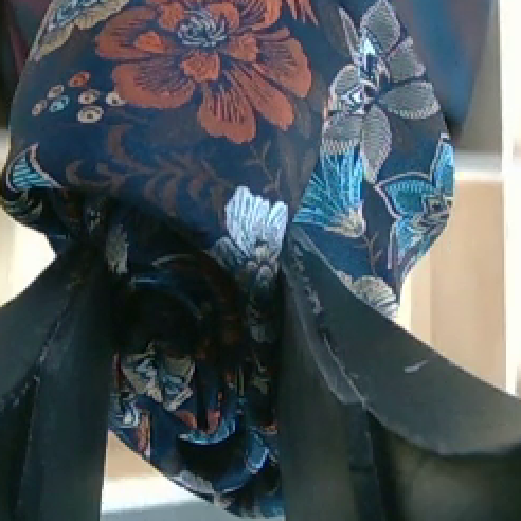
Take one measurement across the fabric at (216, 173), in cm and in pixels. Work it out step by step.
Physical span ≈ 7.6 cm
Edges: (27, 64), (402, 280)
Apparent span = √((402 - 27)² + (280 - 64)²) = 433 px
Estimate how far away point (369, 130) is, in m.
0.15
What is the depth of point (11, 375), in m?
0.08
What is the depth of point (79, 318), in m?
0.10
